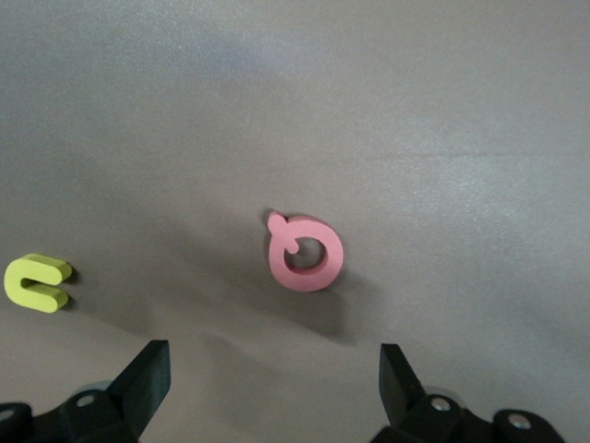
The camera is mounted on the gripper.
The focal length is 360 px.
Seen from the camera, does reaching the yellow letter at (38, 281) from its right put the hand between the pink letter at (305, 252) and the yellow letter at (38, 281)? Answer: Yes.
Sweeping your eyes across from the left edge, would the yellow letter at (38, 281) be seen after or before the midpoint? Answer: Before.
